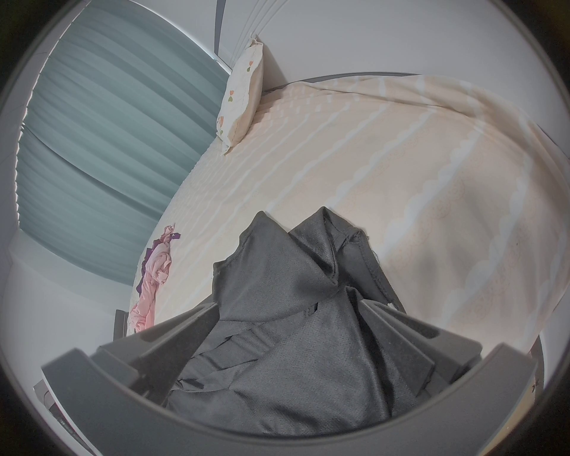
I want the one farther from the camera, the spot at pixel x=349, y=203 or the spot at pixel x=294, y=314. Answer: The spot at pixel x=349, y=203.
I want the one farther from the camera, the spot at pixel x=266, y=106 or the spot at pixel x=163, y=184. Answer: The spot at pixel x=163, y=184.
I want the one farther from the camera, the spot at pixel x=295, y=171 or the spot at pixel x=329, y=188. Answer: The spot at pixel x=295, y=171.
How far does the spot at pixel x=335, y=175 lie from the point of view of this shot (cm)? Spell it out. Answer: Nineteen centimetres.
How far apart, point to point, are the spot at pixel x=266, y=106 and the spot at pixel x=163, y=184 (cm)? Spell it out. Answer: One hundred thirty-four centimetres.
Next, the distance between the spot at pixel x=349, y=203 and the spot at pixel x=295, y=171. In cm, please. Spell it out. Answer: Twelve centimetres.
